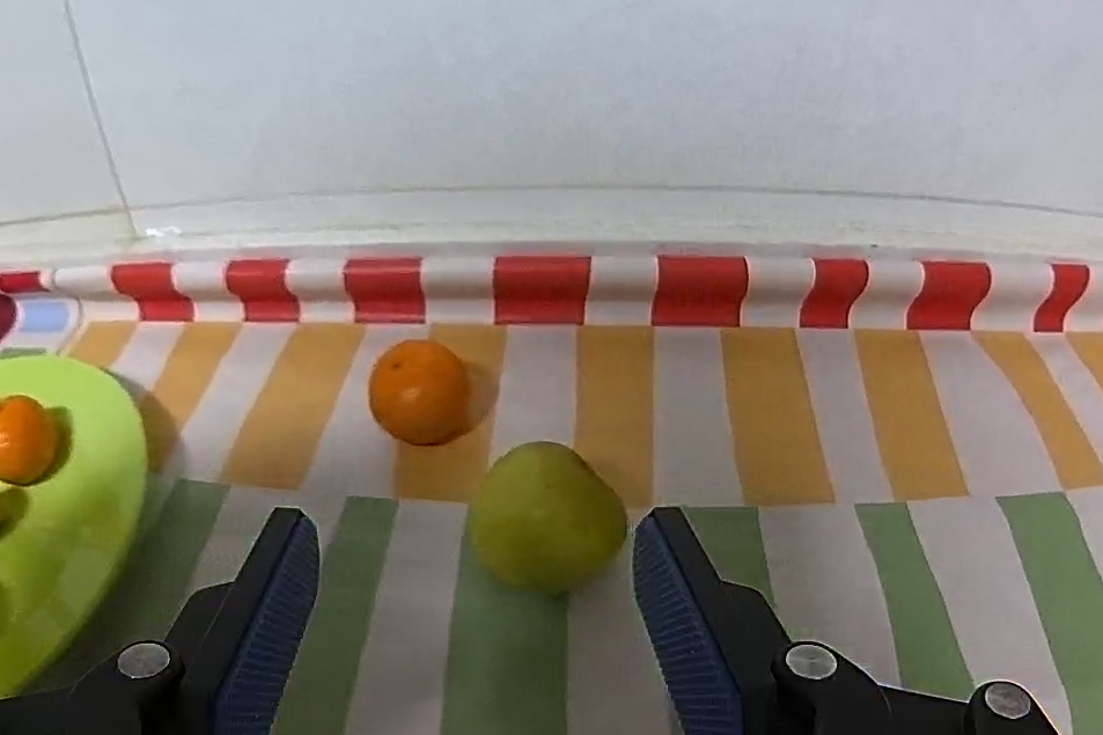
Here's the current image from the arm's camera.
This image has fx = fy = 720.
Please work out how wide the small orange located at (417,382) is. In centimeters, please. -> 4.0cm
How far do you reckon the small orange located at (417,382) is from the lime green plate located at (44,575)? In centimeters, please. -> 17.1cm
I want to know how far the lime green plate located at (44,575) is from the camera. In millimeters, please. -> 233mm
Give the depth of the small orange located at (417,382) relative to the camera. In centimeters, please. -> 27.4cm
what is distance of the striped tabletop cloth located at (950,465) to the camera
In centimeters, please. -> 24.6cm
